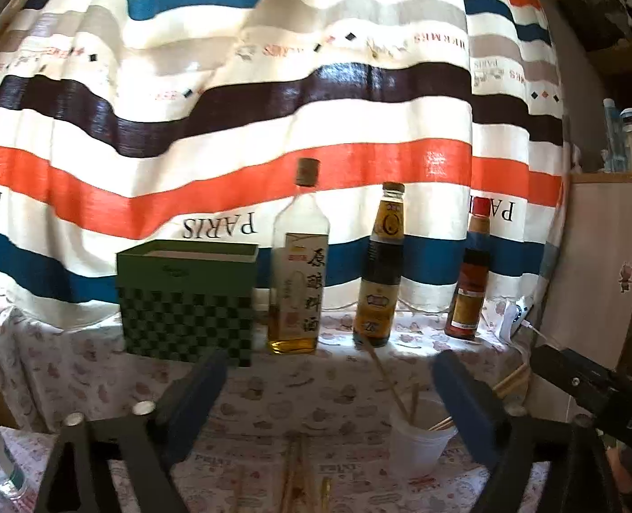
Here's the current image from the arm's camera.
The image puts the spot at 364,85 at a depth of 35 cm.
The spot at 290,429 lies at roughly 36 cm from the camera.
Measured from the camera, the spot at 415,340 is 43 cm away.
